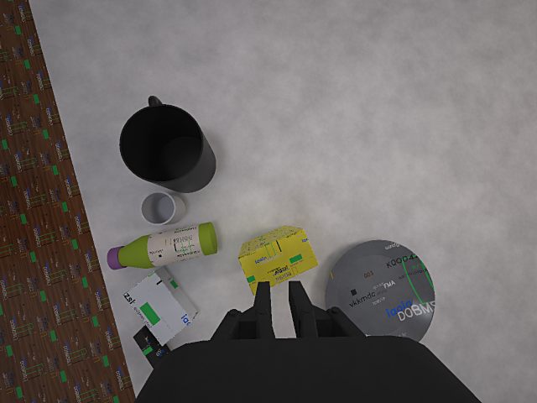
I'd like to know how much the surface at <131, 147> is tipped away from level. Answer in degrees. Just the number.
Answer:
90
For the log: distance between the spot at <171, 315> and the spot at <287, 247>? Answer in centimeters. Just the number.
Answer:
19.7
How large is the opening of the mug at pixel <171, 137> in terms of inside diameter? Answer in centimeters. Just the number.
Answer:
8.8
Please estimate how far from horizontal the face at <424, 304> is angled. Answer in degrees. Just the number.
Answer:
29
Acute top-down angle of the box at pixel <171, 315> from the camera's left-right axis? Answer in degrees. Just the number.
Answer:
52
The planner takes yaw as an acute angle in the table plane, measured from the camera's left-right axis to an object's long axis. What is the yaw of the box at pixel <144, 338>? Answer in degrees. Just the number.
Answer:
56
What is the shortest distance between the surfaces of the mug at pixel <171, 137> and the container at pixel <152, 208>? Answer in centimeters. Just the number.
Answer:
0.6
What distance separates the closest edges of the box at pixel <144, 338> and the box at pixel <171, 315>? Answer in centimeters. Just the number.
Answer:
0.9
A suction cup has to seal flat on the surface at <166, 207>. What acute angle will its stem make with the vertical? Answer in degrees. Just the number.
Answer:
0
